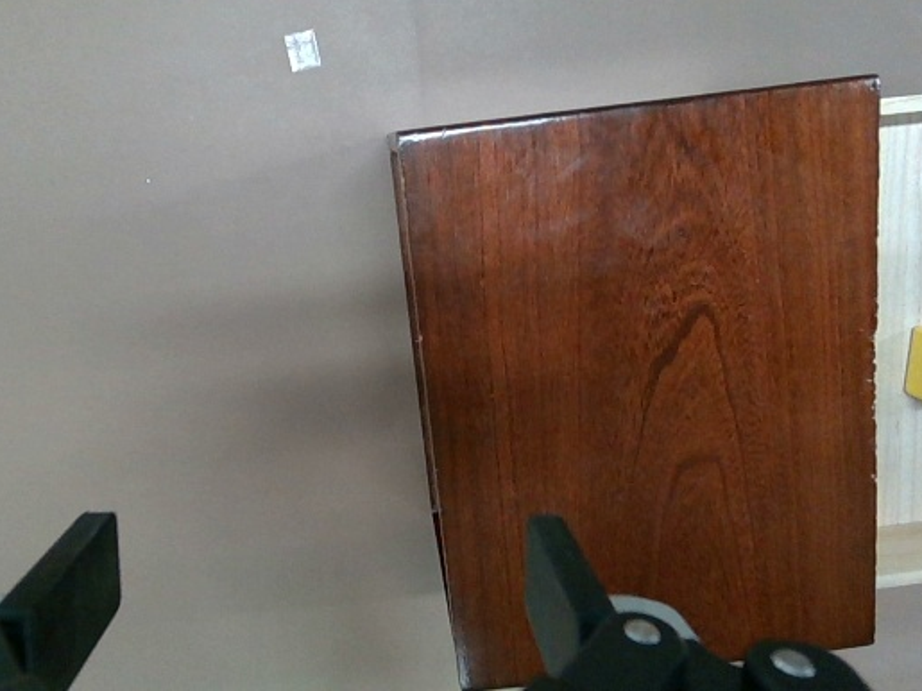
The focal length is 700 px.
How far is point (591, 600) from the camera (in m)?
0.114
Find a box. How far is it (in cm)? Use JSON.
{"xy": [648, 371], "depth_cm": 38.6}
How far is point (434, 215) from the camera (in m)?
0.368
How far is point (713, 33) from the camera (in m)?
0.555
